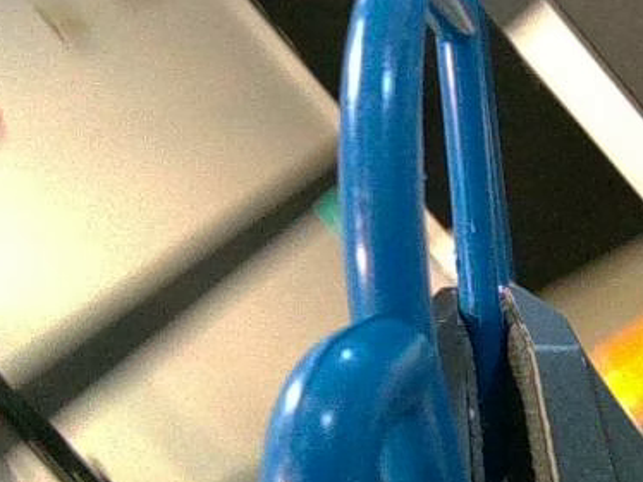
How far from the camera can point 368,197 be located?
6.5cm

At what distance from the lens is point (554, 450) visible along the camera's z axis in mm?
69

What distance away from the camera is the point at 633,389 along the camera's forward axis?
54.8cm

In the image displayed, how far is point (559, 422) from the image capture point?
0.238 ft

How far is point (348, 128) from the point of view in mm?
68

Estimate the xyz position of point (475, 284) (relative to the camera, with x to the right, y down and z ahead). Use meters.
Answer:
(0.022, 0.006, 0.097)

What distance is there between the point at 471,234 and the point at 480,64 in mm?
26

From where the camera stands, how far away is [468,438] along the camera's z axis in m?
0.073

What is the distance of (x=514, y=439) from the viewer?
7.9 cm

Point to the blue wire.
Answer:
(384, 136)

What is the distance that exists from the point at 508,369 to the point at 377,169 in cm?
3.8

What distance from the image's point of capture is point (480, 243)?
0.324 feet

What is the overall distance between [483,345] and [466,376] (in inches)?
0.54

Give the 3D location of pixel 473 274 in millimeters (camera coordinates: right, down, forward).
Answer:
(22, 5, 97)
